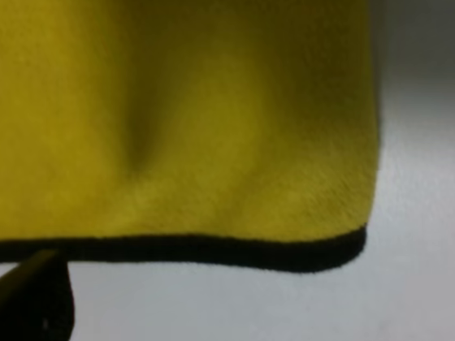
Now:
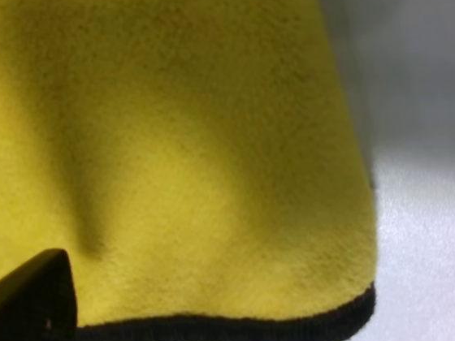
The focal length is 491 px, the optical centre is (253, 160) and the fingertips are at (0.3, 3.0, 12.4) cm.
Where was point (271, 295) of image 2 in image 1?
[281, 219]
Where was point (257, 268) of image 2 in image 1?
[272, 195]
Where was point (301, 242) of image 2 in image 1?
[313, 176]
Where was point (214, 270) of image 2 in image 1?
[231, 197]
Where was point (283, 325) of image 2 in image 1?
[286, 247]
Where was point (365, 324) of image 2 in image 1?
[354, 257]
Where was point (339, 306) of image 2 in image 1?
[336, 236]
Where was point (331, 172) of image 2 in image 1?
[349, 117]
